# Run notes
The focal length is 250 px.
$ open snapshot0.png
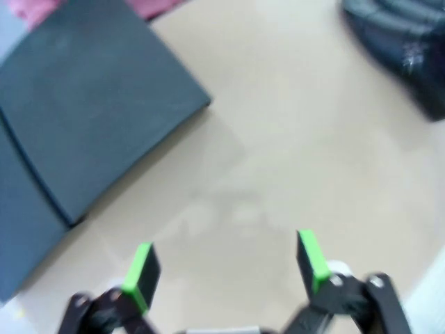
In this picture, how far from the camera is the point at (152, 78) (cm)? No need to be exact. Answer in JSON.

{"result_cm": 26}

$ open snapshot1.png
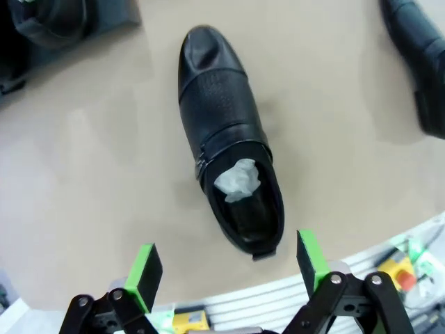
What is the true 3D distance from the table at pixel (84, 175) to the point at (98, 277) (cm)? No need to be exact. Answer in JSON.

{"result_cm": 17}

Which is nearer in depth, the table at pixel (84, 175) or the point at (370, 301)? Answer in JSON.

{"result": "point at (370, 301)"}

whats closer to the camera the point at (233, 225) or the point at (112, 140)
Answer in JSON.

{"result": "point at (233, 225)"}

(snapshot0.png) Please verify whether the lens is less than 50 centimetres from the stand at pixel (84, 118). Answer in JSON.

{"result": true}

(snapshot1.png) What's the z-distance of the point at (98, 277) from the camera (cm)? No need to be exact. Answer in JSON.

{"result_cm": 36}

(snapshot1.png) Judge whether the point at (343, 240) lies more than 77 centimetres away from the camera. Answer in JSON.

{"result": false}

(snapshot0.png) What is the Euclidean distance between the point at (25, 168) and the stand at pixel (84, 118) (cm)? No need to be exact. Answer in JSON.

{"result_cm": 10}

